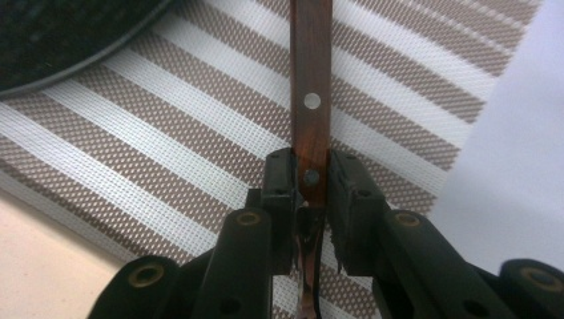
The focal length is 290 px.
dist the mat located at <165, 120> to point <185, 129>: 9 mm
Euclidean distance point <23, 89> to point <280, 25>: 95 mm
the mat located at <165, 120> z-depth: 117 mm
